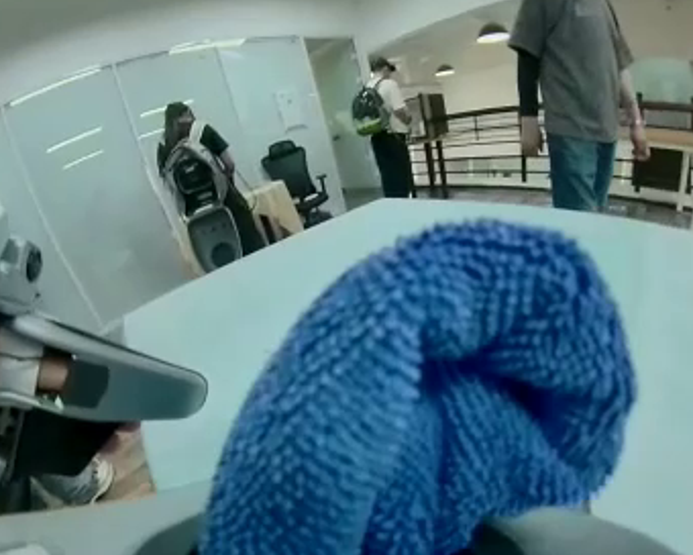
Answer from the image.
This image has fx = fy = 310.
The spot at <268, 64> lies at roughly 3.222 m from the camera.
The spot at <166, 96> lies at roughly 2.669 m from the camera.
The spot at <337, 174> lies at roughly 4.167 m from the camera.
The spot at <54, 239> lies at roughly 2.273 m from the camera.
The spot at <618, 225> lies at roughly 0.473 m from the camera.
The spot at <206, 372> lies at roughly 0.346 m from the camera.
